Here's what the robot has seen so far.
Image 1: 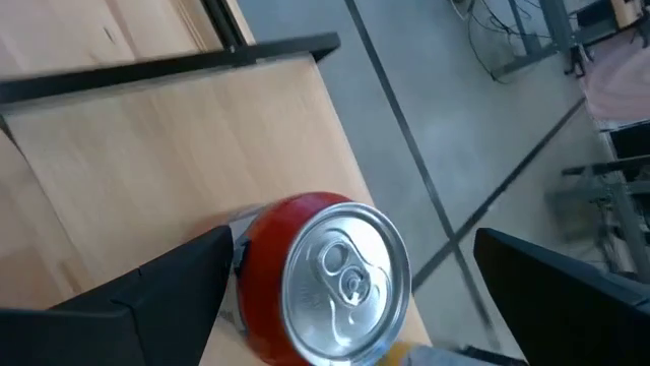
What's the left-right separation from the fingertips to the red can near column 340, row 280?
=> 0.008 metres to the left, roughly.
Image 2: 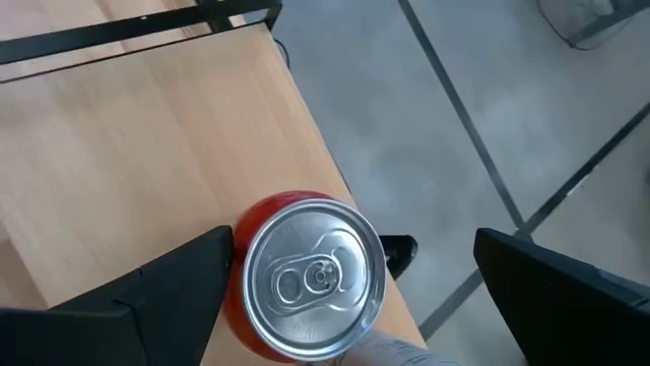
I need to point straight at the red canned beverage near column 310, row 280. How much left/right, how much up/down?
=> 0.018 metres to the left and 0.014 metres down, then it's aligned.
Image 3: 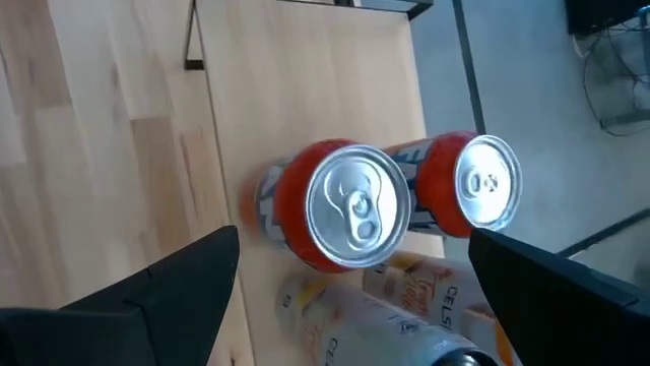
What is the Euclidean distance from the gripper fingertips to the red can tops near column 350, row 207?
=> About 0.035 metres straight-line.
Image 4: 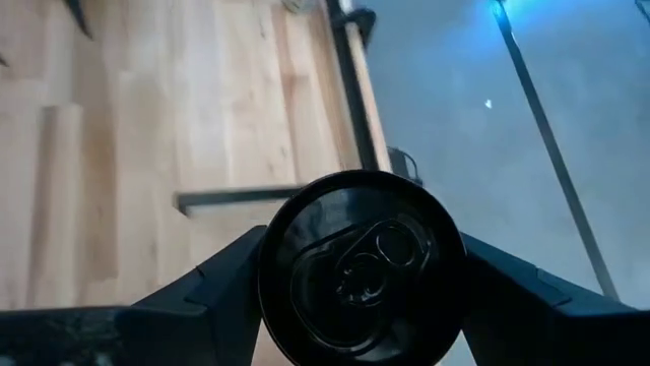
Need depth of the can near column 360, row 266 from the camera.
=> The camera is 0.085 metres from the can near column 360, row 266.
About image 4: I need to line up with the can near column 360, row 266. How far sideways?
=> I'd say 0.003 metres to the left.
